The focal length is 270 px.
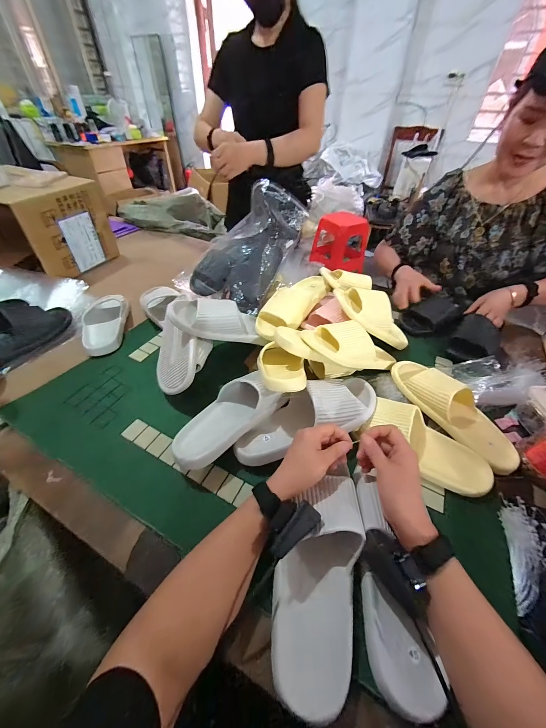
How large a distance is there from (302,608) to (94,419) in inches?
18.14

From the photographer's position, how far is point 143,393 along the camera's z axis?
55.6 cm

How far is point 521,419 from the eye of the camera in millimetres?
551

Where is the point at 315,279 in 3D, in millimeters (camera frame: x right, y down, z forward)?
(117, -231, 729)

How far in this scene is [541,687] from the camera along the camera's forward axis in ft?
0.810

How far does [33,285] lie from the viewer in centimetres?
76.7

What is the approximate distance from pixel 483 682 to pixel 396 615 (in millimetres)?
83

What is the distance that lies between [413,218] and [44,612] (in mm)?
1307

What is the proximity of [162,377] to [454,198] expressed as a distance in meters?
0.970

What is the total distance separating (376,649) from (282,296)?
1.959ft

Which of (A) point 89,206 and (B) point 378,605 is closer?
(B) point 378,605

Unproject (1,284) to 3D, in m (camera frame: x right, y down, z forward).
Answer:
(-0.766, -0.225, 0.751)

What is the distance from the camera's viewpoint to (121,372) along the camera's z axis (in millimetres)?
600

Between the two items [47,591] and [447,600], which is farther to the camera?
[47,591]

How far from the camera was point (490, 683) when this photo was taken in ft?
0.831

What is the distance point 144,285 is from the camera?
1483mm

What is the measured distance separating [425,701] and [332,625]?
0.098 metres

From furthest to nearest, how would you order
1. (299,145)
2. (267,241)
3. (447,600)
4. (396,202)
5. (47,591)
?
(396,202) > (299,145) > (267,241) > (47,591) > (447,600)

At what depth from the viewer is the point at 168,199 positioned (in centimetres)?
126.5

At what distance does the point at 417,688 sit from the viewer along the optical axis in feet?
0.884

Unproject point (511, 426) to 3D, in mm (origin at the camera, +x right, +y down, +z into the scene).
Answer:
(487, 128, 544)

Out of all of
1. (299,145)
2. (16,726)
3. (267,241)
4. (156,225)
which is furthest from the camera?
(156,225)

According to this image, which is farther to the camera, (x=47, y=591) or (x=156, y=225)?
(x=156, y=225)
